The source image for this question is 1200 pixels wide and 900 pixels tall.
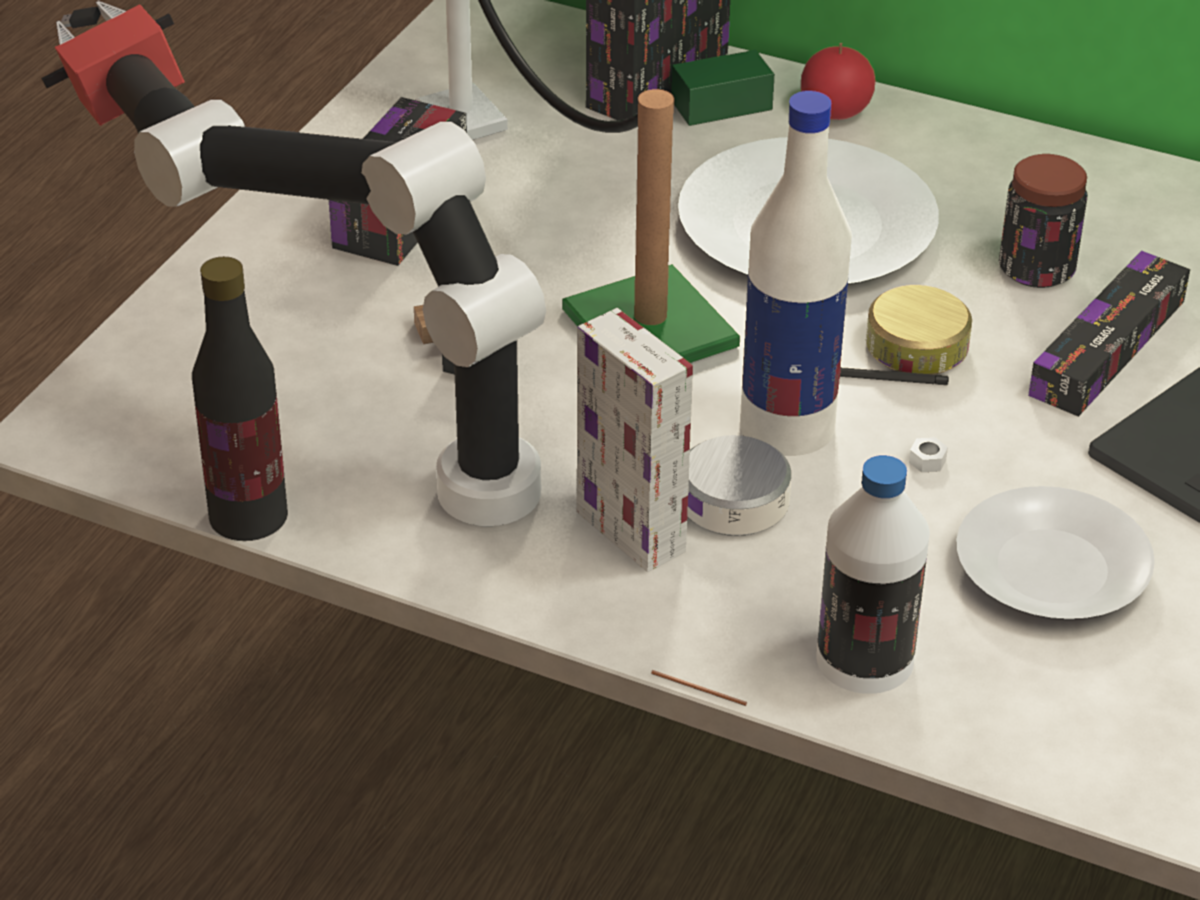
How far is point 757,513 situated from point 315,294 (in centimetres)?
47.0

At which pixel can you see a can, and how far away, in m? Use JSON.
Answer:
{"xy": [918, 329], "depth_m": 2.067}

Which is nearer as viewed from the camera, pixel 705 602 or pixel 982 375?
pixel 705 602

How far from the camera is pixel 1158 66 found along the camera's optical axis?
229.7cm

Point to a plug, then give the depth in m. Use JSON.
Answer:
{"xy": [82, 17], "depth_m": 2.106}

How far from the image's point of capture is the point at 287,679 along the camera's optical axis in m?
2.860

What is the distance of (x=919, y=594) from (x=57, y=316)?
188.4 centimetres

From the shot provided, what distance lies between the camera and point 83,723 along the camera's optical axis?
2.806 meters

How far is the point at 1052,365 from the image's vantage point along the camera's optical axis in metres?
2.031

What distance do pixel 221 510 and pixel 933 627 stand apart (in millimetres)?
534

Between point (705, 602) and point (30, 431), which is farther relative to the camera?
point (30, 431)

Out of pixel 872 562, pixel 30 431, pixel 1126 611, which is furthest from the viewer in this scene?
pixel 30 431

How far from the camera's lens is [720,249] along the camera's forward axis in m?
2.186

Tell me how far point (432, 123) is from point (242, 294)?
46.8 centimetres

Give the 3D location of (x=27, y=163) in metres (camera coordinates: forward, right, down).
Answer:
(3.648, -0.819, -0.410)

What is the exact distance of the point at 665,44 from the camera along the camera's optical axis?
7.708 feet

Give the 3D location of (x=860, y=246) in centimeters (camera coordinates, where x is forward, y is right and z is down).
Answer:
(220.8, 22.6, -17.6)

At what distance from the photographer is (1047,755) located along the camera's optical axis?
1.756 metres

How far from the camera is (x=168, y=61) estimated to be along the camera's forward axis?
79.91 inches
